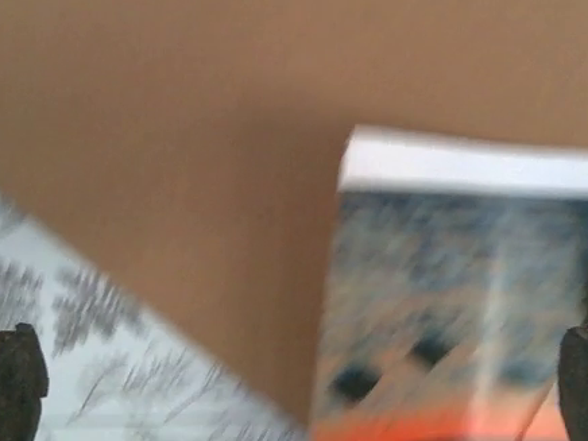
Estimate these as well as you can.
The approach depth from the fingertips to the cardboard sheet at (143,2) is about 19.5 centimetres.
To bring the tool in line with the cardboard sheet at (143,2), nudge it left.
In the gripper's frame, the cardboard sheet at (143,2) sits relative to its pointing line, up or down, at 2.0 centimetres up.
